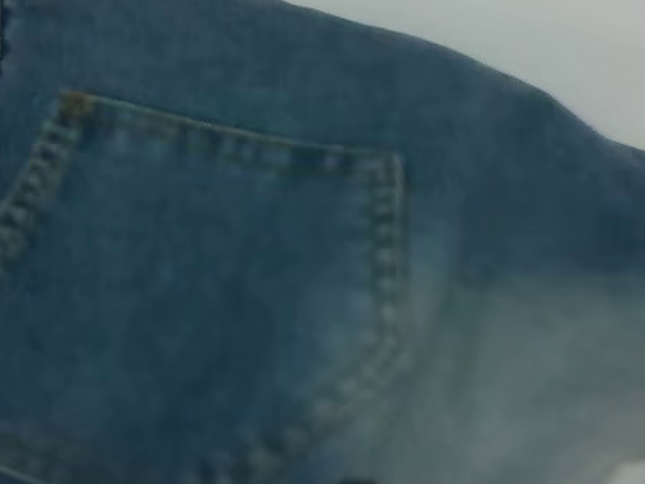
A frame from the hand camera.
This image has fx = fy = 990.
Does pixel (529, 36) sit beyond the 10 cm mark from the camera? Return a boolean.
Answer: True
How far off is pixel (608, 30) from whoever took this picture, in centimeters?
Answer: The camera is 34.2 cm from pixel (608, 30).
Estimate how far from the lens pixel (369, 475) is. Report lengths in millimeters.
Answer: About 235 mm.
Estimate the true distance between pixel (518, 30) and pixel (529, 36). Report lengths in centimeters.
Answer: I'd say 0.5 cm.
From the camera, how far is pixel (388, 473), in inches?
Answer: Looks like 9.2 in.
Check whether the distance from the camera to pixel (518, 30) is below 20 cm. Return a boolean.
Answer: False
